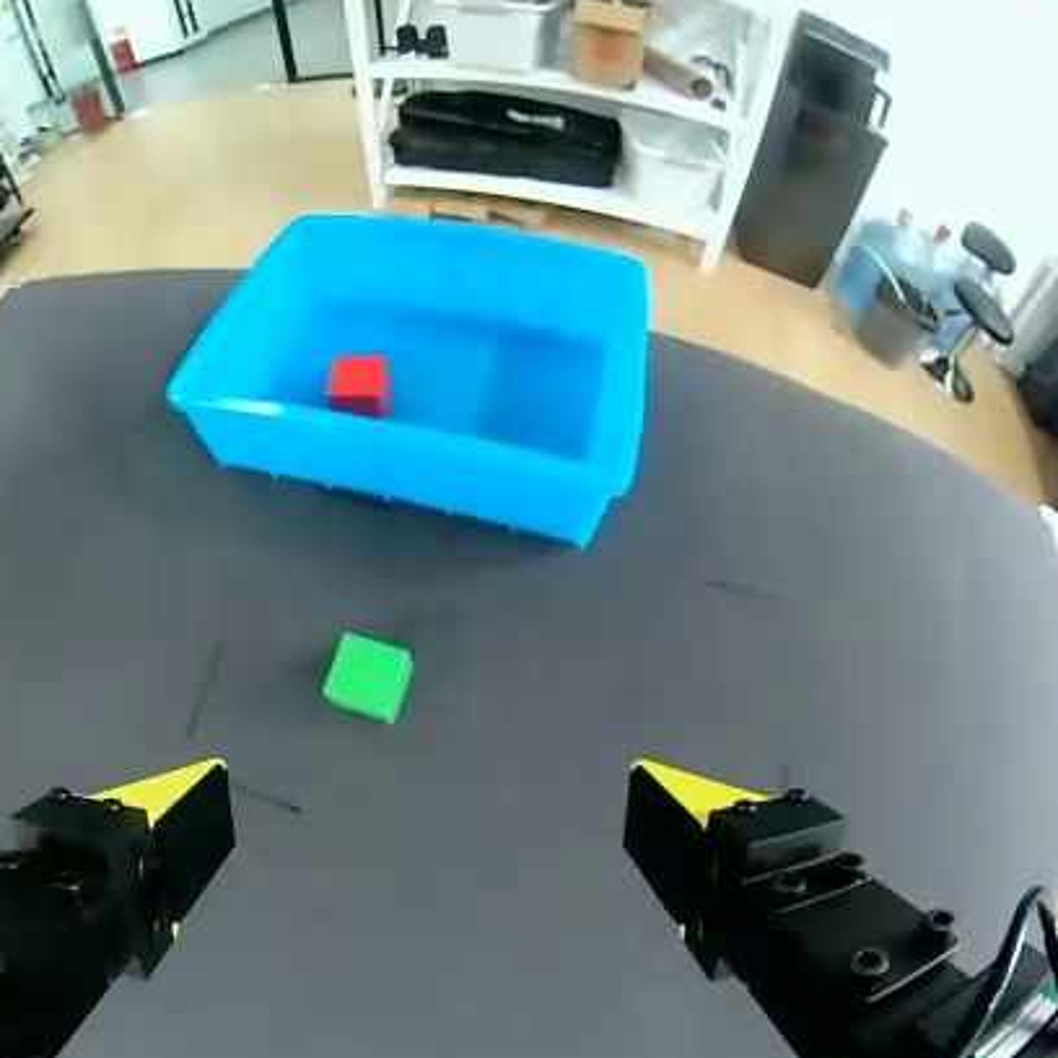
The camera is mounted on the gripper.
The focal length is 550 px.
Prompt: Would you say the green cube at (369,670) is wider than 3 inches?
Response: no

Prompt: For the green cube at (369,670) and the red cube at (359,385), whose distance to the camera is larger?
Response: the red cube

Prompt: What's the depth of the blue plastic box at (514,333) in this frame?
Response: 13.2 inches

